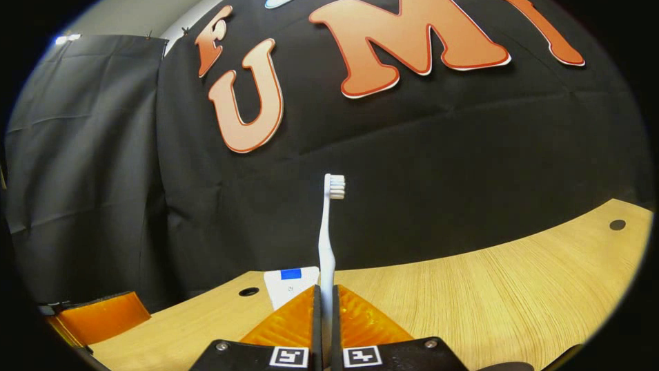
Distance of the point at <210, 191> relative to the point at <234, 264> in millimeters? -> 282 mm
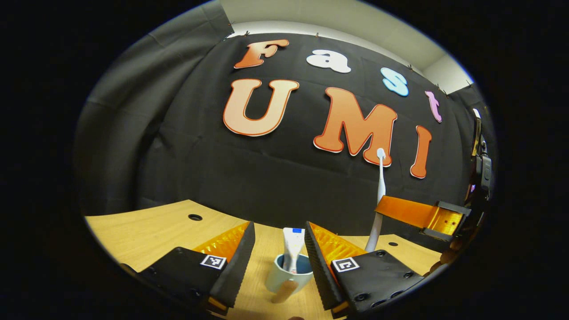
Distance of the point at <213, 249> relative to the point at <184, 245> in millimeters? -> 357 mm
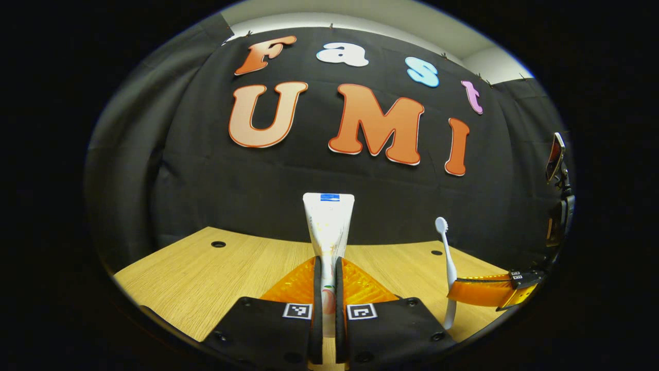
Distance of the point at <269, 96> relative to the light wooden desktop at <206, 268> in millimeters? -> 771 mm
